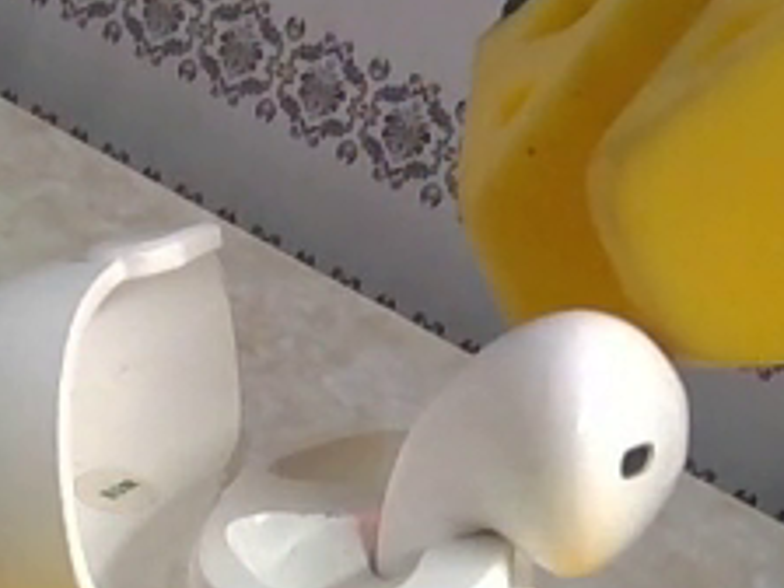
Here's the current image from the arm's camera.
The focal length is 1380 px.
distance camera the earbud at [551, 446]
around 7.7 cm
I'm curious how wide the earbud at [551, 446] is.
around 1.7 cm
